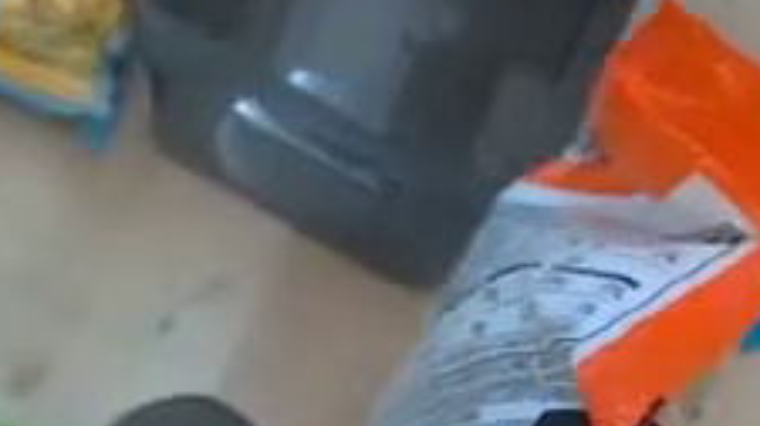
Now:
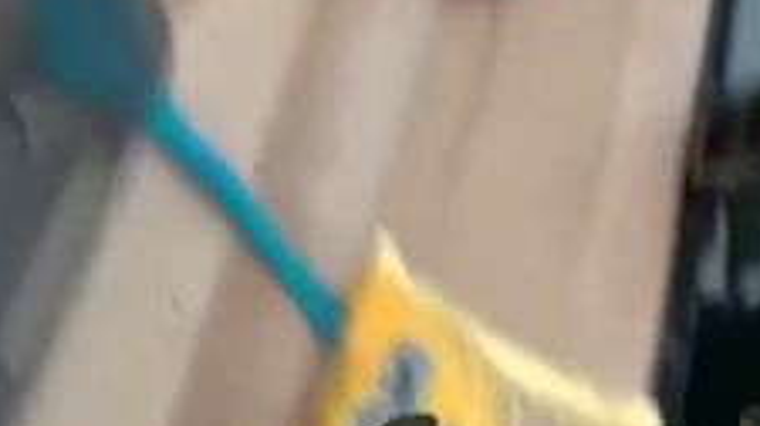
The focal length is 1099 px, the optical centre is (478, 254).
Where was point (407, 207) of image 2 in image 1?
out of view
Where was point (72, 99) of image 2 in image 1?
out of view
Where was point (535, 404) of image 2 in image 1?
out of view
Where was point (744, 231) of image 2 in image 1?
out of view
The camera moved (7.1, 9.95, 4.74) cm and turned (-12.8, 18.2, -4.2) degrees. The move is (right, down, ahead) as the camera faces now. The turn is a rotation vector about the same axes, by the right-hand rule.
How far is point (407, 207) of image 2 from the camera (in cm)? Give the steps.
Same point in image 1: out of view, so can't triangulate
Estimated depth ≈ 39.1 cm
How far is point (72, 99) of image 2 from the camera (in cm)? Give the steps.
Same point in image 1: out of view, so can't triangulate
Estimated depth ≈ 32.2 cm
